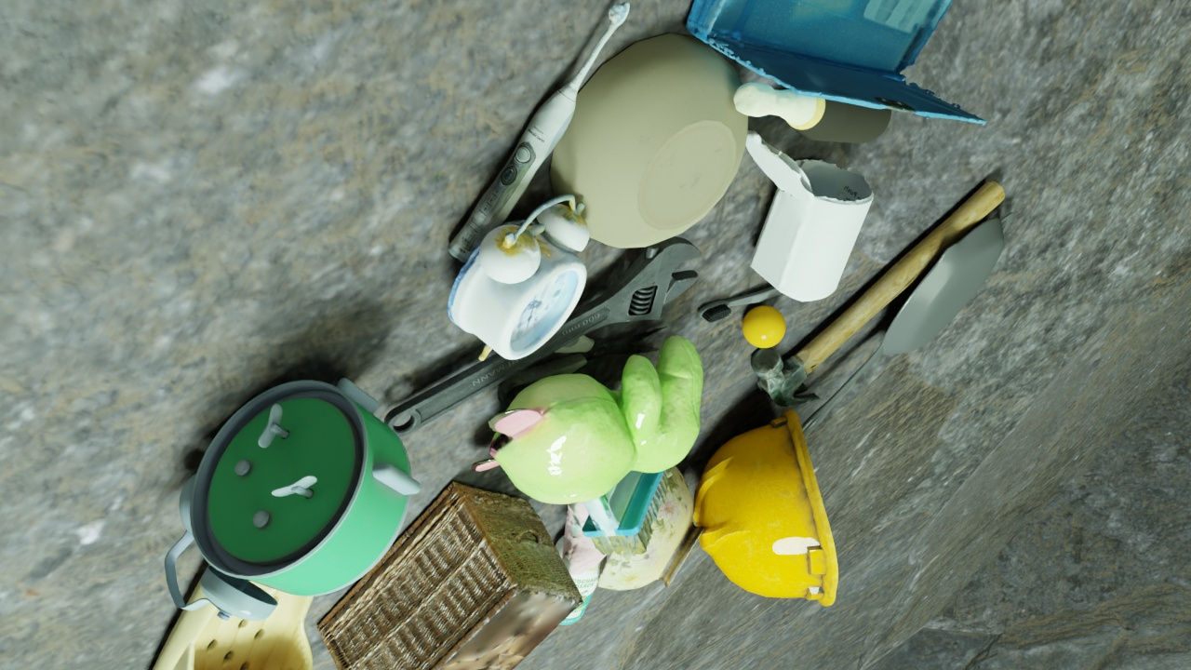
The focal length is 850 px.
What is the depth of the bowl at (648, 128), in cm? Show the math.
Edges: (648, 37), (648, 245)
Physical span ≈ 14.0 cm
Span in pixels = 245 − 37 = 208 px
Depth = focal length × physical span / span in pixels = 850 × 14.0 / 208 = 57.2 cm
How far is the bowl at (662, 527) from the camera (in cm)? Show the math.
Edges: (681, 473), (600, 588)
Physical span ≈ 14.4 cm
Span in pixels = √((681 − 600)² + (588 − 473)²) = 141 px
Depth = focal length × physical span / span in pixels = 850 × 14.4 / 141 = 86.8 cm
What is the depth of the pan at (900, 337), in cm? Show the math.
Edges: (982, 221), (814, 425)
Physical span ≈ 30.0 cm
Span in pixels = √((982 − 814)² + (425 − 221)²) = 264 px
Depth = focal length × physical span / span in pixels = 850 × 30.0 / 264 = 96.6 cm
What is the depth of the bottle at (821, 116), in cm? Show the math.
Edges: (733, 100), (884, 131)
Physical span ≈ 11.0 cm
Span in pixels = √((884 − 733)² + (131 − 100)²) = 154 px
Depth = focal length × physical span / span in pixels = 850 × 11.0 / 154 = 60.7 cm
